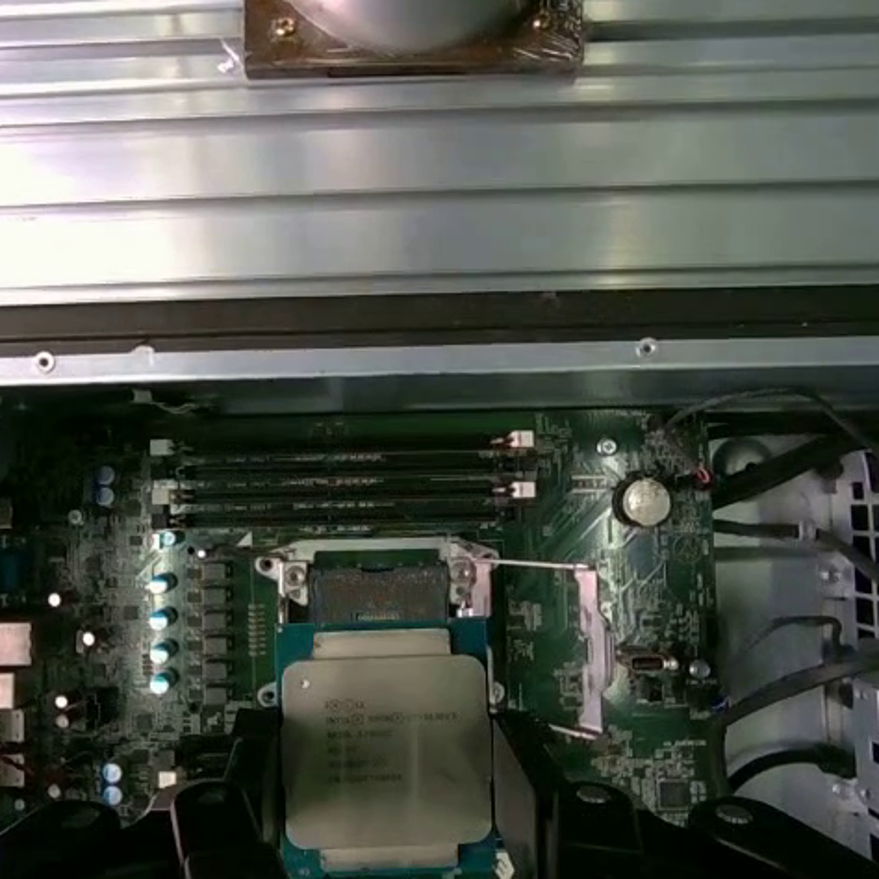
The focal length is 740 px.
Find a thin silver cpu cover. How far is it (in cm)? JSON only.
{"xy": [386, 737], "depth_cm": 14.5}
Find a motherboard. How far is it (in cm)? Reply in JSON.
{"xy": [390, 579], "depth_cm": 30.8}
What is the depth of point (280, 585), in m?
0.307
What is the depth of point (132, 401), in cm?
28.2
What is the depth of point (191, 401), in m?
0.299
